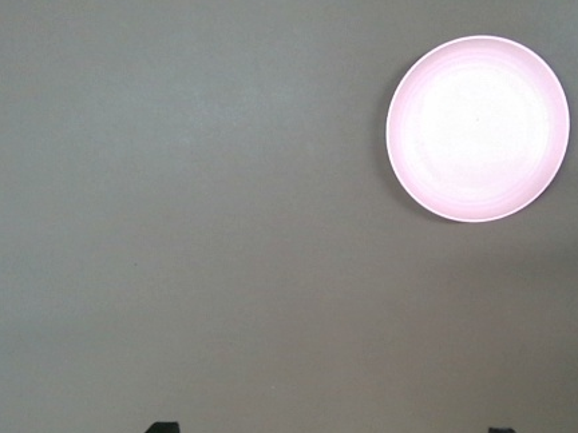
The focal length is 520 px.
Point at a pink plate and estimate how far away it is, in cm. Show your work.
Position in the image: (476, 122)
Opposite edges: (478, 36), (478, 221)
Apparent span = 221 - 36 = 185 px
Physical span ~ 19.7 cm
Distance from the camera = focal length * physical span / apparent span = 520 * 19.7 / 185 = 55.4 cm
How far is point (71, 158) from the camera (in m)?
0.619
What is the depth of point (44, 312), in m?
0.669
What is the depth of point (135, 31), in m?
0.580
